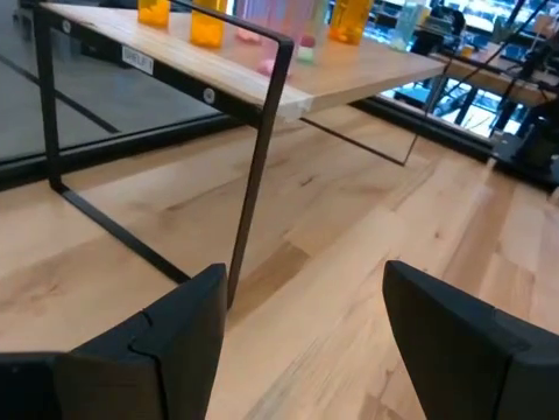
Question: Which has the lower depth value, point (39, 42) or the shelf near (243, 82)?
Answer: That would be the shelf near (243, 82).

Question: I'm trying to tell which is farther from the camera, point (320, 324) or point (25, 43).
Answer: It's point (25, 43).

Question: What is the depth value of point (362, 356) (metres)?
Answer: Estimated at 0.259 m.

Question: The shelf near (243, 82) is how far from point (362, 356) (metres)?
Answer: That's roughly 0.194 m.

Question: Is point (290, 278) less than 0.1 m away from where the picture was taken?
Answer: No

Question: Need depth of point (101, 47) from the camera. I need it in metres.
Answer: Roughly 0.224 m.

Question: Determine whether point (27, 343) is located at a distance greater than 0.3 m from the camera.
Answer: No

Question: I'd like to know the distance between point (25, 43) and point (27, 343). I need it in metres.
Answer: Close to 3.646 m.

